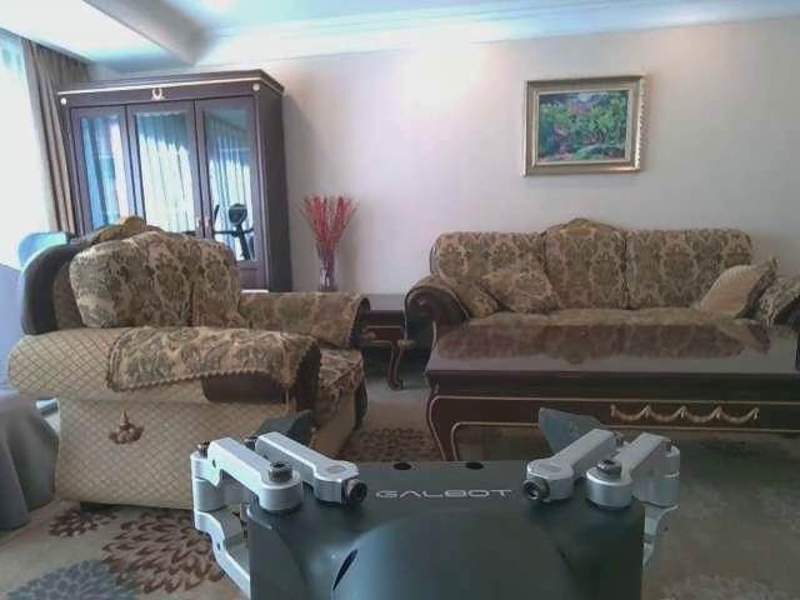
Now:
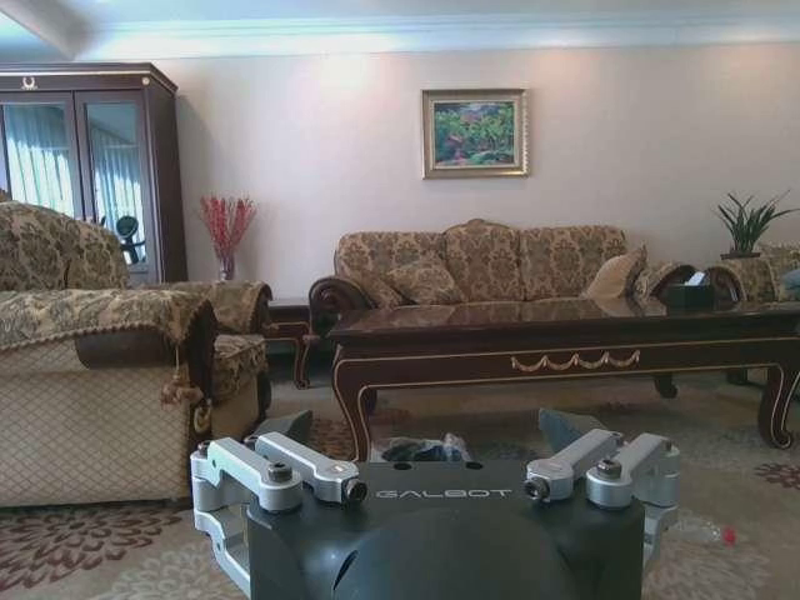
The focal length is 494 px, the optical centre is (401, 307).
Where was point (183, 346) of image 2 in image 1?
[292, 388]
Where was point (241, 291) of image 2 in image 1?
[342, 306]
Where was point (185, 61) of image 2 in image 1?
[292, 61]
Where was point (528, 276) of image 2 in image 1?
[633, 283]
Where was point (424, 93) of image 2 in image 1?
[528, 84]
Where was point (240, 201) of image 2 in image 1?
[341, 199]
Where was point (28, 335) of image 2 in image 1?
[164, 374]
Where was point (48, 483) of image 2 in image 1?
[180, 492]
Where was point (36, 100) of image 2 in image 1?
[163, 109]
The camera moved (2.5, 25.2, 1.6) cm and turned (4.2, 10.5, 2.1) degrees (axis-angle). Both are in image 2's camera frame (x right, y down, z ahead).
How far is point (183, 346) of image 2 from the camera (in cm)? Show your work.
In image 1: (292, 388)
Lens distortion: small
Corrected for the turn = (292, 388) rotated by (-4.2, -10.5, -2.1) degrees = (193, 438)
Disparity in y = 438 − 346 = 92 px
Pixels from centre = 438 − 307 = 131 px
Depth = (focal length × move down − pixels from centre × move ahead) / disparity = (494 × 25.2 − 131 × 1.6) / 92 = (12448.8 − 209.6) / 92 = 12239.2 / 92 = 133.0 cm
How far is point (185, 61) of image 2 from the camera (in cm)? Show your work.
In image 1: (292, 61)
Lens distortion: small
Corrected for the turn = (292, 61) rotated by (-4.2, -10.5, -2.1) degrees = (189, 97)
Disparity in y = 97 − 61 = 36 px
Pixels from centre = 97 − 307 = -210 px
Depth = (focal length × move down − pixels from centre × move ahead) / disparity = (494 × 25.2 − (-210) × 1.6) / 36 = (12448.8 − (-336)) / 36 = 12784.8 / 36 = 355.1 cm
